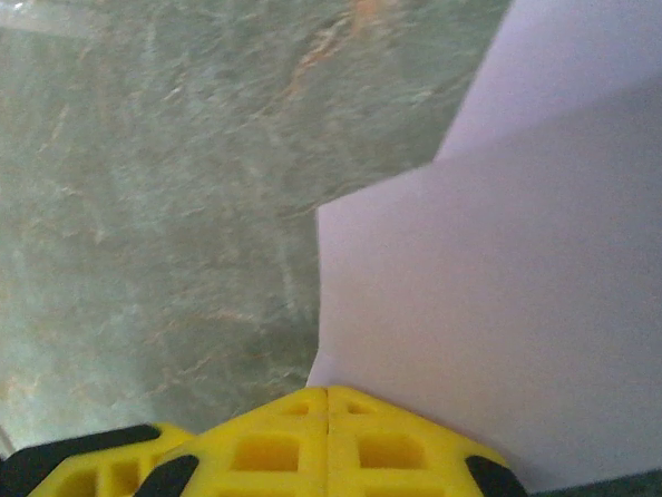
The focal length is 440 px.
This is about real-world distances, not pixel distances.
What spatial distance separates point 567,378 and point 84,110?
0.183 m

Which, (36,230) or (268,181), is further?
(36,230)

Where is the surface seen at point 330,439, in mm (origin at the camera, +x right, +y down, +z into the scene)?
(0, 30, 69)

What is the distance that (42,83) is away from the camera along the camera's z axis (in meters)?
0.191

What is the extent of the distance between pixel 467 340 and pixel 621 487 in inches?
1.24

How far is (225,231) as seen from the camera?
0.122 meters

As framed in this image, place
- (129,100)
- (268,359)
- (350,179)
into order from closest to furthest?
(350,179) < (268,359) < (129,100)

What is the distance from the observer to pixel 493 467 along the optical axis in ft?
0.200

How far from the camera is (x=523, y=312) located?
0.215 ft

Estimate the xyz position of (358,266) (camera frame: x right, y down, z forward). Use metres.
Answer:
(0.005, 0.004, 0.085)

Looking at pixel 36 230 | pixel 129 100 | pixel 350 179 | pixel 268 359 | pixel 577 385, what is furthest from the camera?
pixel 36 230

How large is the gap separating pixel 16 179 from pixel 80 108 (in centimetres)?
11.9

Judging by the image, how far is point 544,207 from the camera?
0.205ft

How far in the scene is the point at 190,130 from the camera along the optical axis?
0.404 feet

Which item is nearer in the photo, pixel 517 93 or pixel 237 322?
pixel 517 93

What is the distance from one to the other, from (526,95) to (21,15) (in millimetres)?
224

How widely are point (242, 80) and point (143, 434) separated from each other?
10.7 centimetres

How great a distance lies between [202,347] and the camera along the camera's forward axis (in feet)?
0.476

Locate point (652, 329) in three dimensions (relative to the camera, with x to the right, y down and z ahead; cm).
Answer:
(4.2, 1.1, 5.7)

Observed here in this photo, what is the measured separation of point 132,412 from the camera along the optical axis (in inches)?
8.05

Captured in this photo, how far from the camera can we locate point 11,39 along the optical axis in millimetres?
206

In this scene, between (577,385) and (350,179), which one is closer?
(577,385)

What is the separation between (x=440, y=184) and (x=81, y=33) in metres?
0.153
